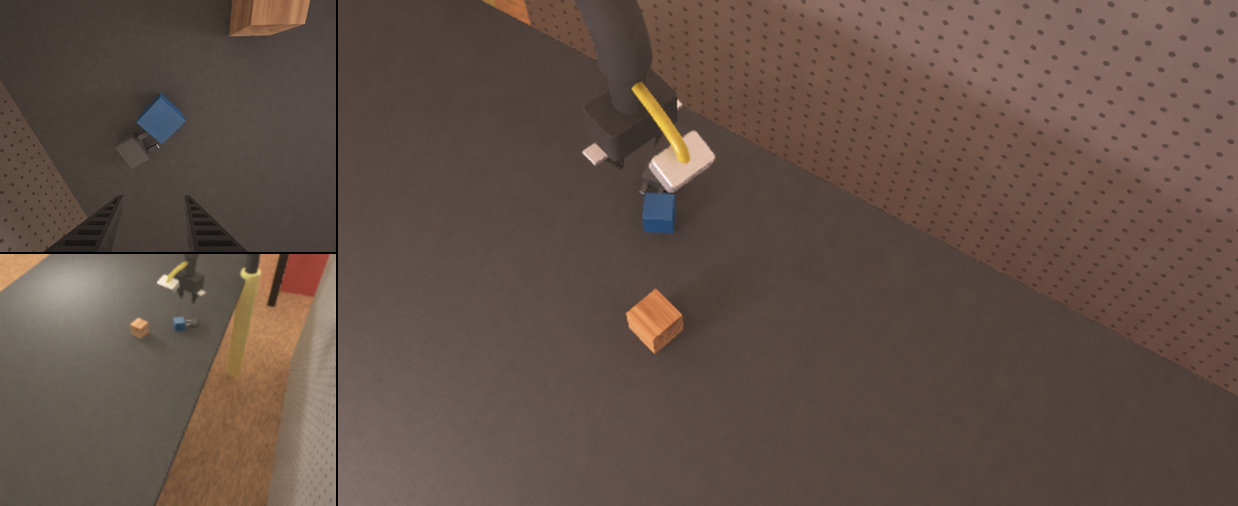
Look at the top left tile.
Operator: Of the cube at (161, 119) and the charger at (135, 149), which has the smaller depth?
Robot: It's the cube.
Operator: Checking: how far is the point at (270, 245) from my camera right now?
Robot: Somewhere near 11.7 inches.
Operator: What distance separates the point at (29, 27) from the camera?
Robot: 6.8 inches or so.
Operator: What's the distance to the point at (195, 126) from the camera position?
Robot: It's about 8.5 inches away.
